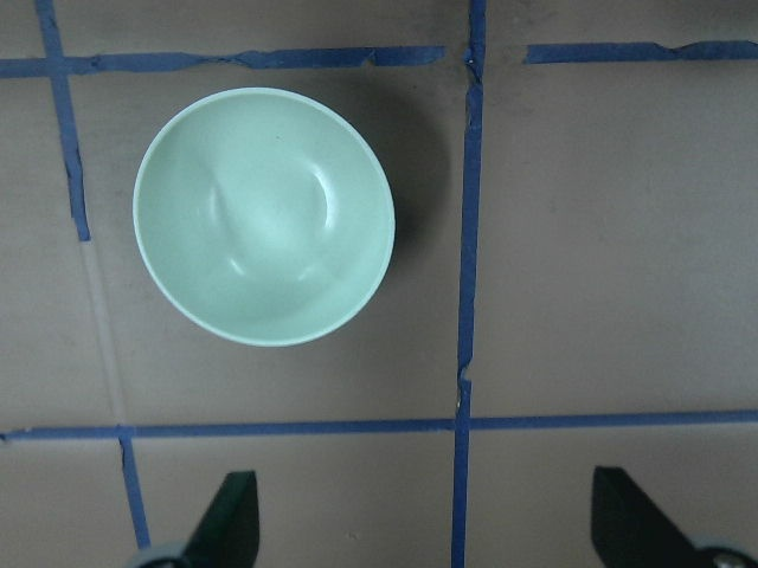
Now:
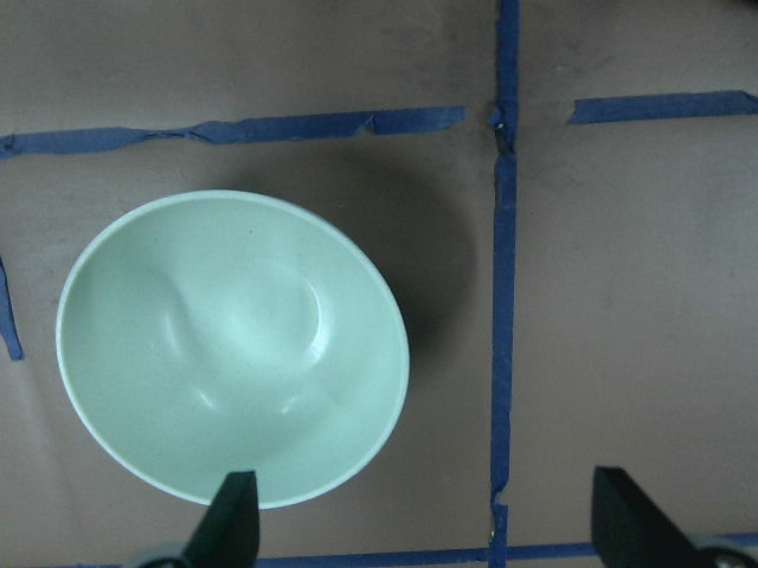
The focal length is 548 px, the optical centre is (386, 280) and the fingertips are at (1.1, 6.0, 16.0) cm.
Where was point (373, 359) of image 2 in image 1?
[367, 238]
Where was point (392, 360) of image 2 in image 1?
[381, 239]
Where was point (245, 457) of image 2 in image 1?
[264, 313]
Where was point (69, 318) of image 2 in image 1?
[144, 190]
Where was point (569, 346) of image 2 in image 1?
[521, 244]
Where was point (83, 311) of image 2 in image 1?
[153, 186]
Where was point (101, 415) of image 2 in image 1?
[164, 272]
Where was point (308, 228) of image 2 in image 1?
[324, 127]
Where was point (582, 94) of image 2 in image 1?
[533, 40]
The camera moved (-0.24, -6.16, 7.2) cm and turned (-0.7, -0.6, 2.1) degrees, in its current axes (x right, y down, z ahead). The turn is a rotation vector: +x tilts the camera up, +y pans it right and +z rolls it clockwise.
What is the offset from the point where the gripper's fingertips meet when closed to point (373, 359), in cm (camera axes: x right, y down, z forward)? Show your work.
Match in image 1: (367, 238)
Lens distortion: small
Without the rotation = (367, 238) rotated by (0.7, 0.6, -2.1) degrees = (371, 232)
Shift in y = 232 - 359 = -127 px
Pixels from centre = 232 - 280 = -48 px
Depth = (focal length · move down - pixels from centre · move ahead) / shift = (548 · (-6.16) - (-48) · 7.2) / (-127) = (-3375.68 - (-345.6)) / (-127) = -3030.08 / (-127) = 23.9 cm
Right of the camera = (x - centre x) · depth / focal length = (373 - 386) · 23.9 / 548 = -0.6 cm
Down from the camera = (y - centre y) · depth / focal length = (359 - 280) · 23.9 / 548 = 3.4 cm
From the fingertips = (right, down, depth) - fingertips = (-0.6, 3.4, 23.9) - (1.1, 6.0, 16.0) = (-1.7, -2.6, 7.9) cm
Between the fingers? no
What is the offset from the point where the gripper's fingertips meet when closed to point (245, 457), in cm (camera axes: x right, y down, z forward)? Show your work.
Match in image 1: (264, 313)
Lens distortion: small
Without the rotation = (264, 313) rotated by (0.7, 0.6, -2.1) degrees = (271, 311)
Shift in y = 311 - 457 = -146 px
Pixels from centre = 311 - 280 = 31 px
Depth = (focal length · move down - pixels from centre · move ahead) / shift = (548 · (-6.16) - 31 · 7.2) / (-146) = (-3375.68 - 223.2) / (-146) = -3598.88 / (-146) = 24.6 cm
Right of the camera = (x - centre x) · depth / focal length = (245 - 386) · 24.6 / 548 = -6.3 cm
Down from the camera = (y - centre y) · depth / focal length = (457 - 280) · 24.6 / 548 = 7.9 cm
From the fingertips = (right, down, depth) - fingertips = (-6.3, 7.9, 24.6) - (1.1, 6.0, 16.0) = (-7.4, 1.9, 8.6) cm
Between the fingers? no
